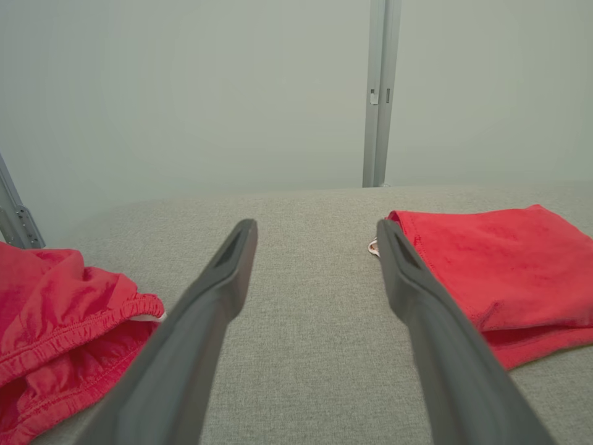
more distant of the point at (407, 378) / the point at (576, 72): The point at (576, 72).
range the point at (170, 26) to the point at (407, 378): 81 centimeters.
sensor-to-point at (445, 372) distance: 6 centimeters.
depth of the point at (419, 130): 80 centimeters.
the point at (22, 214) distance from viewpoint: 89 centimeters.
